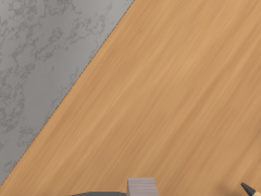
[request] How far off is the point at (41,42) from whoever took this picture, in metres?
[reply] 0.74 m
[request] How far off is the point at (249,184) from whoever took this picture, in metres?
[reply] 0.23 m
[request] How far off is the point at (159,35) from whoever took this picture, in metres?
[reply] 0.27 m
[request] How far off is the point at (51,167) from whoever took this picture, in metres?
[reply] 0.26 m
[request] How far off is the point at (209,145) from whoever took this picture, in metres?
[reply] 0.24 m
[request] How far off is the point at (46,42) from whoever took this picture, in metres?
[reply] 0.75 m
